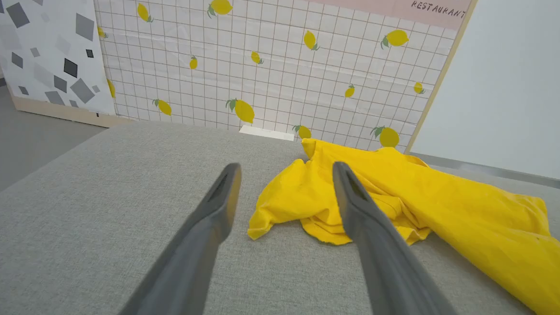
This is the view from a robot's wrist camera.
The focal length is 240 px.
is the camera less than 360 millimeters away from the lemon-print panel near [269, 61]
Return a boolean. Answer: False
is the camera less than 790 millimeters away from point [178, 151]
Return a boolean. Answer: True
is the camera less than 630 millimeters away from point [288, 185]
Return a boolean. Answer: True
